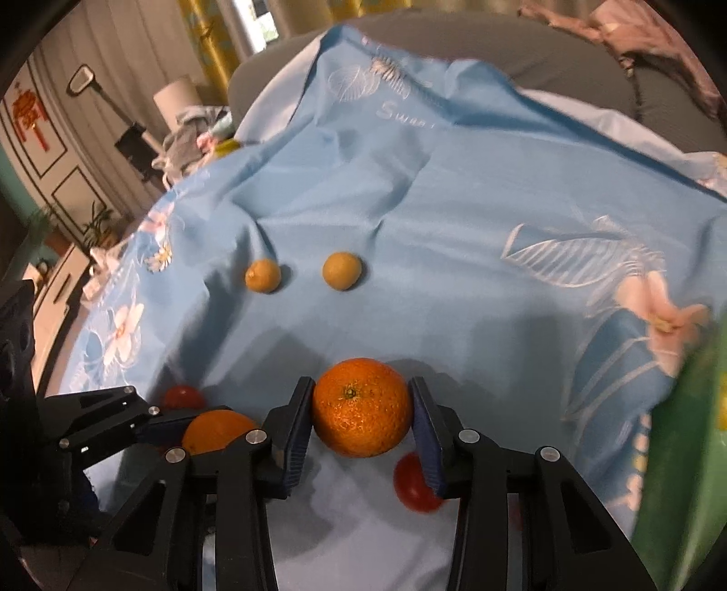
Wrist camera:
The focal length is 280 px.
pixel (252,220) camera range: 0.21 m
measured depth of the blue cloth seen at (432,218): 0.17 m
